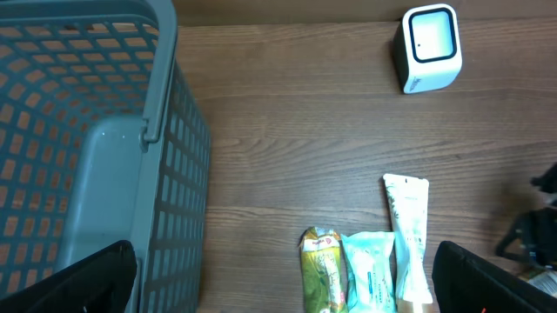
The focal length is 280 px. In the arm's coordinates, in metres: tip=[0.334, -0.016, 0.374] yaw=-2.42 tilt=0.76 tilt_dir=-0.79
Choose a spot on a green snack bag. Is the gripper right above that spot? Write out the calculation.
Green snack bag: at (319, 244)
Spot straight below the gripper: (290, 248)
Offset right in the picture: about 0.044 m
Offset up in the picture: about 0.006 m
Picture right, in the arm's axes = (cos(yaw), sin(yaw)) = (cos(-2.42), sin(-2.42)) = (-0.751, -0.661)
Picture up, in the arm's axes = (-sin(yaw), cos(yaw)) = (0.661, -0.751)
Move = offset right * picture right + offset up * picture up = 0.044 * (-0.751, -0.661) + 0.006 * (0.661, -0.751) = (-0.029, -0.034) m
Goal = tip + move = (0.334, -0.016) + (-0.029, -0.034) = (0.305, -0.050) m
Distance to move = sqrt((-0.029)^2 + (-0.034)^2) = 0.045 m
Lined up (within 0.02 m)? 0.045 >= 0.02, so no
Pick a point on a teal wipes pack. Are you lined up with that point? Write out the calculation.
Teal wipes pack: at (368, 246)
Spot straight below the gripper: (290, 248)
Offset right in the picture: about 0.119 m
Offset up in the picture: about 0.003 m
Picture right, in the arm's axes = (cos(yaw), sin(yaw)) = (cos(-2.42), sin(-2.42)) = (-0.751, -0.661)
Picture up, in the arm's axes = (-sin(yaw), cos(yaw)) = (0.661, -0.751)
Move = offset right * picture right + offset up * picture up = 0.119 * (-0.751, -0.661) + 0.003 * (0.661, -0.751) = (-0.087, -0.081) m
Goal = tip + move = (0.334, -0.016) + (-0.087, -0.081) = (0.247, -0.097) m
Distance to move = sqrt((-0.087)^2 + (-0.081)^2) = 0.119 m
Lined up (within 0.02 m)? 0.119 >= 0.02, so no
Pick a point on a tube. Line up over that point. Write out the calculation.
Tube: at (406, 188)
Spot straight below the gripper: (290, 248)
Offset right in the picture: about 0.187 m
Offset up in the picture: about 0.094 m
Picture right, in the arm's axes = (cos(yaw), sin(yaw)) = (cos(-2.42), sin(-2.42)) = (-0.751, -0.661)
Picture up, in the arm's axes = (-sin(yaw), cos(yaw)) = (0.661, -0.751)
Move = offset right * picture right + offset up * picture up = 0.187 * (-0.751, -0.661) + 0.094 * (0.661, -0.751) = (-0.078, -0.194) m
Goal = tip + move = (0.334, -0.016) + (-0.078, -0.194) = (0.256, -0.210) m
Distance to move = sqrt((-0.078)^2 + (-0.194)^2) = 0.209 m
Already lined up (within 0.02 m)? 0.209 >= 0.02, so no
